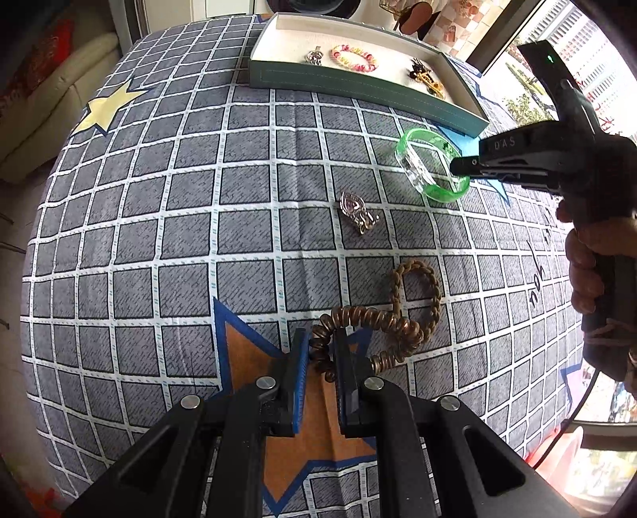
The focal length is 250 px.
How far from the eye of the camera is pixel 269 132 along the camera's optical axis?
18.0 cm

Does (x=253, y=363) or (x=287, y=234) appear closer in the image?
(x=253, y=363)

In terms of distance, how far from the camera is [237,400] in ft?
0.21

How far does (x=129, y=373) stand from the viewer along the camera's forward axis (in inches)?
4.70

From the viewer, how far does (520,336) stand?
186mm

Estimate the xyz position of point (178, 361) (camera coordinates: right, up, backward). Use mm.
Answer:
(-91, -57, -130)

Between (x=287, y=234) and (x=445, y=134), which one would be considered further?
(x=445, y=134)

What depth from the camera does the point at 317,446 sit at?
13.3 cm

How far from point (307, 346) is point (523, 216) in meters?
0.31

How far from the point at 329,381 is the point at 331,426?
3.4cm

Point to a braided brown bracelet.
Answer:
(417, 286)

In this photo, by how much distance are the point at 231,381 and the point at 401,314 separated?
0.12 meters

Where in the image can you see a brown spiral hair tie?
(370,319)

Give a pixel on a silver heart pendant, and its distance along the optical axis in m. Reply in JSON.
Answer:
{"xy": [356, 211], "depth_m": 0.172}

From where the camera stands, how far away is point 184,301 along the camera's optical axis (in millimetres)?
140

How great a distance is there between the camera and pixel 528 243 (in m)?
0.22

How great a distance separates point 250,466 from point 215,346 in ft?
0.36

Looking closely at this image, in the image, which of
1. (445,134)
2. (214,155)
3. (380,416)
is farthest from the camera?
(445,134)

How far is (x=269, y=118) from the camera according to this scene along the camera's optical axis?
0.18m

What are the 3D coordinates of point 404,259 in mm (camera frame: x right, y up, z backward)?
(62, 10, -176)
